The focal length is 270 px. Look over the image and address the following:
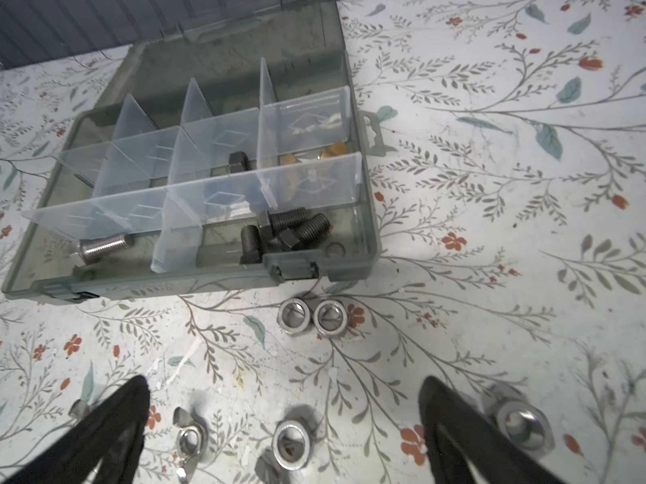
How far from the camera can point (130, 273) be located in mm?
234

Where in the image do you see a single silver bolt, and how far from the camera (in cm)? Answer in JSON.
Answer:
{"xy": [101, 247], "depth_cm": 23.1}

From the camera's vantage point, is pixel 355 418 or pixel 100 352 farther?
pixel 100 352

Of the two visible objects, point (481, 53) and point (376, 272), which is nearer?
point (376, 272)

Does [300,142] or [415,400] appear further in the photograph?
[300,142]

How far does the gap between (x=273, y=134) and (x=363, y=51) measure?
16.6 cm

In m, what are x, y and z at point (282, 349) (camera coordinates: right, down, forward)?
(-0.031, 0.073, 0.197)

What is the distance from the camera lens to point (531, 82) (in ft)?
0.88

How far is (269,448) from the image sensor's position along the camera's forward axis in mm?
174

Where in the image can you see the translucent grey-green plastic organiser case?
[204, 279]

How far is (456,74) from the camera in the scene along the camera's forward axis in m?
0.28

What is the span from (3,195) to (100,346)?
0.29 meters

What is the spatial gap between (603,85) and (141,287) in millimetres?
398

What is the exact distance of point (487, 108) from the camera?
26.2 centimetres

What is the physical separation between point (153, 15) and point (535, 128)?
55.4 centimetres

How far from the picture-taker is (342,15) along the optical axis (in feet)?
1.15

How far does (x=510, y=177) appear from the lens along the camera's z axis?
23.3 cm

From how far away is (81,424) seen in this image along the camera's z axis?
0.06 meters

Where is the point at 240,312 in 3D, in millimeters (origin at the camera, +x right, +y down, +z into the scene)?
(-67, 52, 211)
